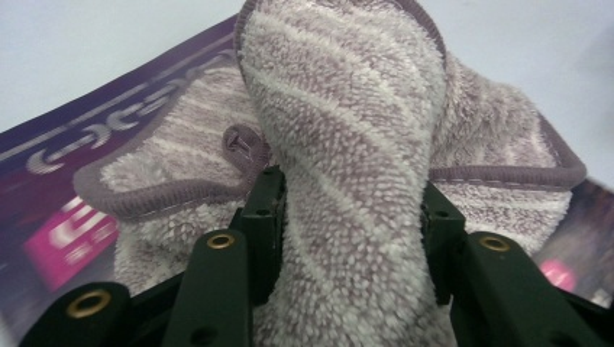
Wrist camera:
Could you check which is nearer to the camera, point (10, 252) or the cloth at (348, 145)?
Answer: The cloth at (348, 145).
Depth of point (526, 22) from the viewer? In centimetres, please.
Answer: Roughly 20.1 centimeters.
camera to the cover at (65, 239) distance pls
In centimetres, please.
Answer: Roughly 11.4 centimeters.
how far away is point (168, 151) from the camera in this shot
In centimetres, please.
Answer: Roughly 12.7 centimeters.
